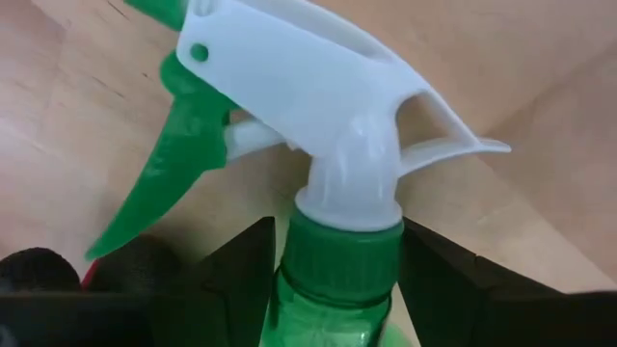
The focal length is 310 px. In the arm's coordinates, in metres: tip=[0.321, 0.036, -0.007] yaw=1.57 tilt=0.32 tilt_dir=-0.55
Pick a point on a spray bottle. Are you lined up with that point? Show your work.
Spray bottle: at (336, 280)
Spot straight below the gripper: (336, 228)
Gap right in the picture: about 0.003 m
Gap up in the picture: about 0.016 m (measured parallel to the ground, though from here the point appears below the landing spot)
Picture right, in the arm's axes = (cos(yaw), sin(yaw)) = (cos(1.57), sin(1.57)) = (0.001, 1.000)
Picture up, in the arm's axes = (-sin(yaw), cos(yaw)) = (-1.000, 0.001)
Move = gap right * picture right + gap up * picture up = 0.003 * (0.001, 1.000) + 0.016 * (-1.000, 0.001) = (-0.016, 0.003) m
New position = tip + move = (0.321, 0.036) + (-0.016, 0.003) = (0.305, 0.039) m
Distance to move = sqrt((-0.016)^2 + 0.003^2) = 0.016 m
Lined up (within 0.02 m)? 0.016 < 0.02, so yes
